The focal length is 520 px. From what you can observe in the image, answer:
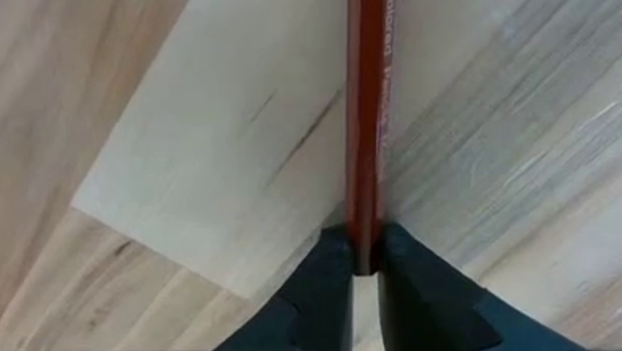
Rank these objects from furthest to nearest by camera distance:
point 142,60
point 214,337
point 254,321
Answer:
point 214,337 → point 142,60 → point 254,321

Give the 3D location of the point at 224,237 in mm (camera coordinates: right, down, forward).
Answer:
(-18, 13, 107)

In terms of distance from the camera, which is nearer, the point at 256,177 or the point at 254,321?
the point at 254,321

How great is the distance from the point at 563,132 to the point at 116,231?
8.8cm

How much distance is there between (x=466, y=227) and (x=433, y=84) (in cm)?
3.2

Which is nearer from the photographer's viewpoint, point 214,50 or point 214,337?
point 214,50

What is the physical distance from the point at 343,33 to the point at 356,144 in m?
0.02

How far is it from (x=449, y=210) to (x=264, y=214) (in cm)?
3.6

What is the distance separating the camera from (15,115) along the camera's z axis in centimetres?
9.4

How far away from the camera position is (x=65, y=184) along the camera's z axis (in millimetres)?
101

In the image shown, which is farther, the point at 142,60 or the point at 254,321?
the point at 142,60

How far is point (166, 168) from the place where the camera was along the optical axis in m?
0.10

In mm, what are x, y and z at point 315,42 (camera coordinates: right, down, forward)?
(1, -22, 85)

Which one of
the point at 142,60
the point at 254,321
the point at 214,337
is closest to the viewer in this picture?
the point at 254,321

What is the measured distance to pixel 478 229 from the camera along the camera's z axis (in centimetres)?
10.4

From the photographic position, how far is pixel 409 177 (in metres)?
0.10

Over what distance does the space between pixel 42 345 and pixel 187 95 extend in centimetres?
7.8

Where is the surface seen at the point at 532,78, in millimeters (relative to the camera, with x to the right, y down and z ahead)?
(38, -16, 87)

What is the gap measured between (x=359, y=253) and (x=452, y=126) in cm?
3.1

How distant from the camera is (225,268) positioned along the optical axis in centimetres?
11.1

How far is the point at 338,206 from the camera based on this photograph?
10.2cm

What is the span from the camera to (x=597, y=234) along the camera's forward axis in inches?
4.08

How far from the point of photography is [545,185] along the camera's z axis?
98 mm
